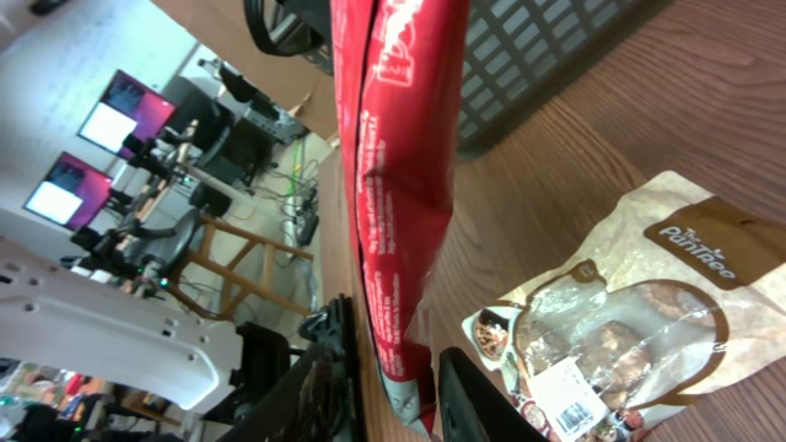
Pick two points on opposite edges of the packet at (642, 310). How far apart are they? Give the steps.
Physical span: about 14.1 cm
Opposite edges: (593, 228), (696, 400)
Span in the image = sqrt((696 - 593)^2 + (400 - 228)^2) = 200 px
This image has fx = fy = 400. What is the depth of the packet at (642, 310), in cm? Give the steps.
Depth = focal length * physical span / span in the image = 400 * 14.1 / 200 = 28.2 cm
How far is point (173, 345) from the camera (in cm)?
30.9
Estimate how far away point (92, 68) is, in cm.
320.0
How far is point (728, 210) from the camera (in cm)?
28.7
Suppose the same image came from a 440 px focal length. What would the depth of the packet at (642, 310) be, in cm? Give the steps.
Depth = focal length * physical span / span in the image = 440 * 14.1 / 200 = 31.0 cm
